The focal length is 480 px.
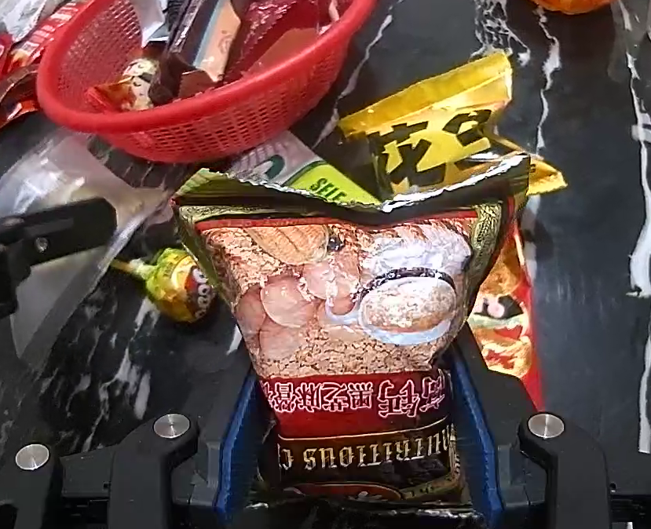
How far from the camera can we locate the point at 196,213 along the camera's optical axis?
0.10 metres

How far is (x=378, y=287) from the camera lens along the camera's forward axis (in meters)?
0.09

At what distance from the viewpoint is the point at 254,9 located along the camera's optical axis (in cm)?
19.1

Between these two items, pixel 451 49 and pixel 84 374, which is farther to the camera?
pixel 451 49

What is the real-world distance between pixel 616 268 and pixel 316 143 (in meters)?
0.14

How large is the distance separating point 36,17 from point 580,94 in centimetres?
42.9

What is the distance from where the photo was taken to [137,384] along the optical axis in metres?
0.17

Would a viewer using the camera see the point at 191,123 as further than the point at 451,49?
No

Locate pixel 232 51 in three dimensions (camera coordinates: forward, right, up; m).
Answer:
(0.187, -0.040, 0.088)

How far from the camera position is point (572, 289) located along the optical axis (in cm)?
16.2

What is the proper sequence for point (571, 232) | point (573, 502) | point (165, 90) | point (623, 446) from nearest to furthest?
point (573, 502) < point (623, 446) < point (571, 232) < point (165, 90)

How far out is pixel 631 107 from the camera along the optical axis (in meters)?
0.20

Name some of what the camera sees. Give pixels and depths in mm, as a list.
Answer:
- cereal bag (354, 300): 85 mm

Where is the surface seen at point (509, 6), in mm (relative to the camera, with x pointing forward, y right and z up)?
(254, 114, 159)

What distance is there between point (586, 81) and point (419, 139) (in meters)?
0.12

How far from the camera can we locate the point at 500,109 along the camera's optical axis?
0.546 ft

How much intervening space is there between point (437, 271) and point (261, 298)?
32mm

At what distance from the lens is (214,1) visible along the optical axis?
184mm
